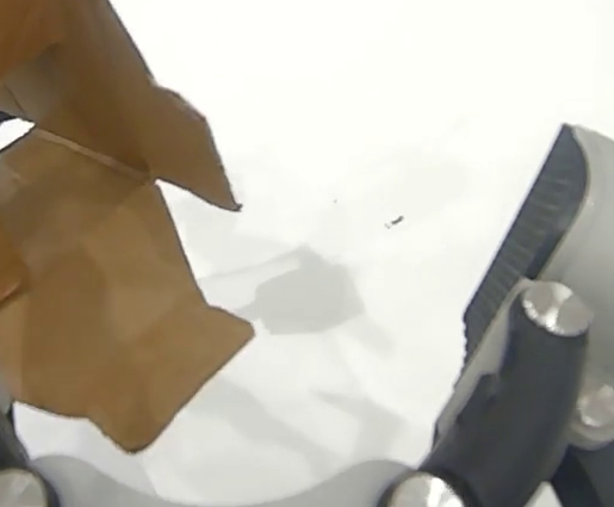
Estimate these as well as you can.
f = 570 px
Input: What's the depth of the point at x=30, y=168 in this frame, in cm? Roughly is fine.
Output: Its depth is about 18 cm.
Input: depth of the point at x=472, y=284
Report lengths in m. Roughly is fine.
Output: It's 0.34 m away.
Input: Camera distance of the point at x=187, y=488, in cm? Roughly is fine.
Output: 34 cm or so.
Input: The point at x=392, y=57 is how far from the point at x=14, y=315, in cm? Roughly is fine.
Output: My estimate is 35 cm.
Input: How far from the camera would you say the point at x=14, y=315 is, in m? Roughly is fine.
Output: Its depth is about 0.16 m.
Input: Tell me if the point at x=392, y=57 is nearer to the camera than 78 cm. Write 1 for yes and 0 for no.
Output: 1
